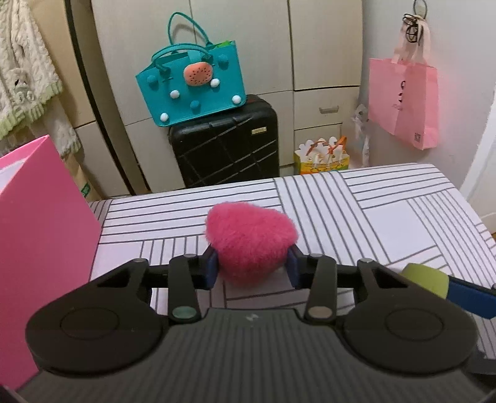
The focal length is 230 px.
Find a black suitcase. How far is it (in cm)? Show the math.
Location: (229, 146)
Endpoints: (172, 147), (277, 134)
Size in the image = √((277 − 172)² + (147 − 134)²) = 106 px
True size ≈ 34.0 cm
Depth = focal length × true size / size in the image = 230 × 34.0 / 106 = 73.8 cm
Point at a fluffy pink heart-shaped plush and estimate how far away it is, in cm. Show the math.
Location: (252, 238)
Endpoints: (217, 252), (290, 220)
Size in the image = √((290 − 217)² + (252 − 220)²) = 80 px
True size ≈ 5.0 cm
Depth = focal length × true size / size in the image = 230 × 5.0 / 80 = 14.4 cm
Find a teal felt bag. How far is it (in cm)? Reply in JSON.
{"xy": [198, 81], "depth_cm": 57.9}
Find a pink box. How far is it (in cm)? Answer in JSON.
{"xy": [59, 223], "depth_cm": 13.1}
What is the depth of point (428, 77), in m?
0.445
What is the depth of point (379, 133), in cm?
84.4
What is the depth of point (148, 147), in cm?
88.1
